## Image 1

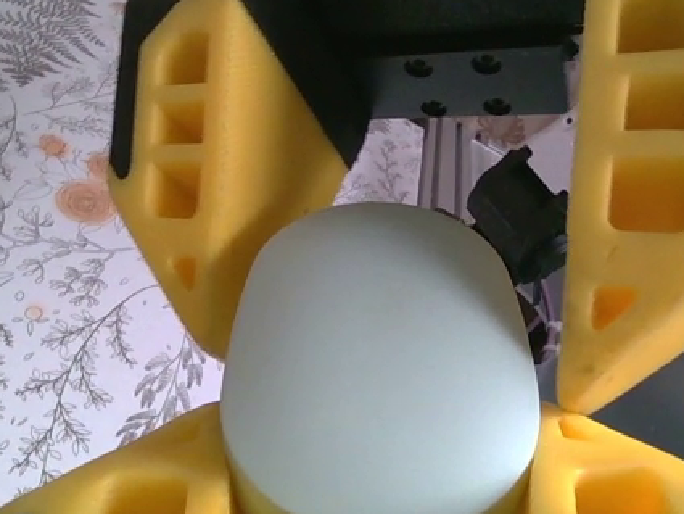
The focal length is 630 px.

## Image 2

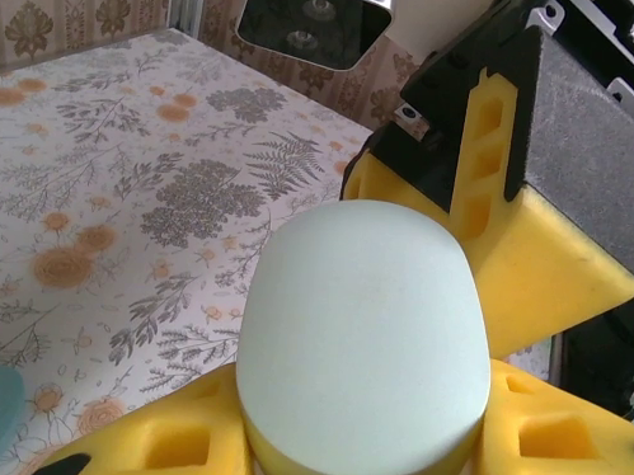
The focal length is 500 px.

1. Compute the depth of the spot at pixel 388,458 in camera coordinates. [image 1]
Approx. 6.8 centimeters.
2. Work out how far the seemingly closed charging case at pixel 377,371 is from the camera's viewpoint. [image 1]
Approx. 7.4 centimeters.
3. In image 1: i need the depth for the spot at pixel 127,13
Approx. 11.8 centimeters.
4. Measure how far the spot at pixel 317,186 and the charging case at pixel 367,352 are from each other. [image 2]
Approx. 55.3 centimeters.
